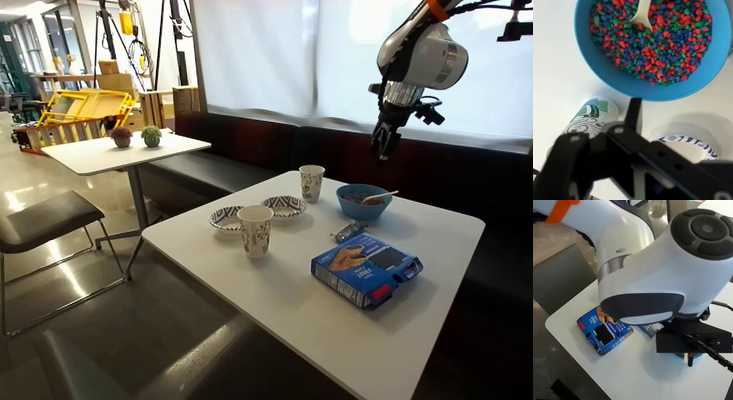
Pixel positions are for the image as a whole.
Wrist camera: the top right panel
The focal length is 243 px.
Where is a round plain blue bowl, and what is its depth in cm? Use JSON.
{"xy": [721, 34], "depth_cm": 27.9}
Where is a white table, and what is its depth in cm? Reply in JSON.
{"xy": [534, 48], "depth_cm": 37.0}
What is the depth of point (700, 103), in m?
0.398
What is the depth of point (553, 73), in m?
0.392
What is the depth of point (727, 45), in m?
0.272
